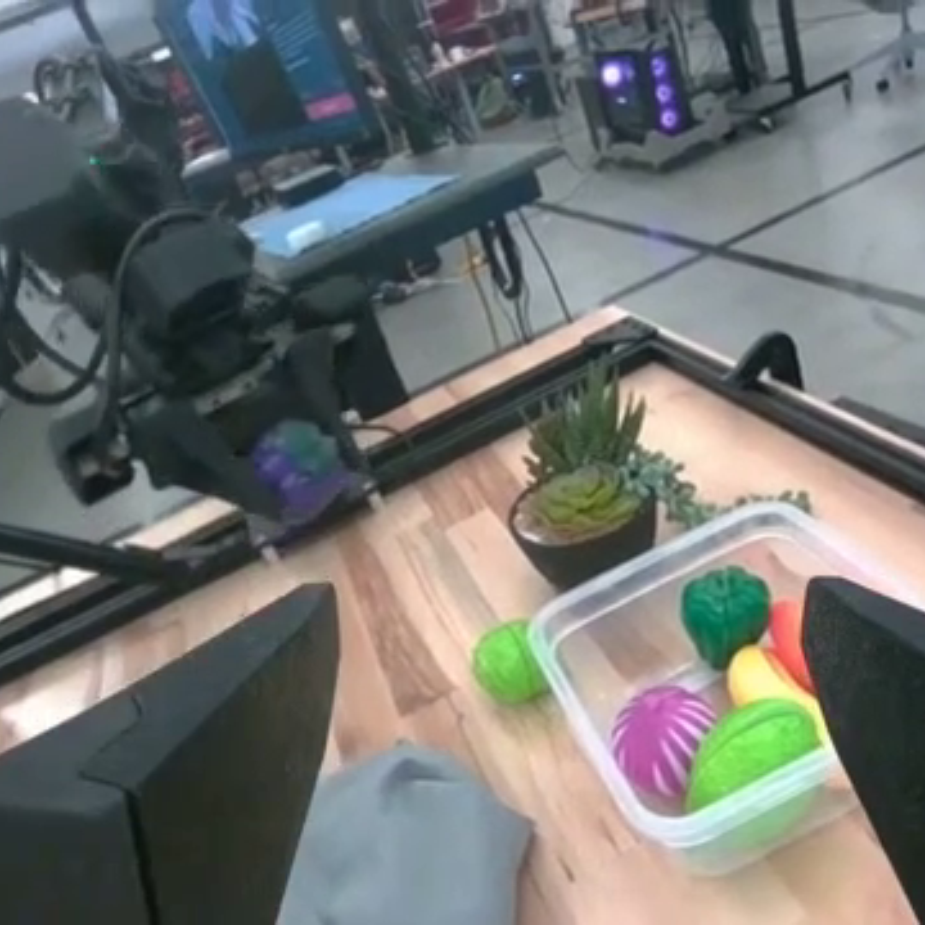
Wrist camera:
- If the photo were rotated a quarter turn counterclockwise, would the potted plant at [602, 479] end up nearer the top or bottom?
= top
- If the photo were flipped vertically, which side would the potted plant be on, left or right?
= right
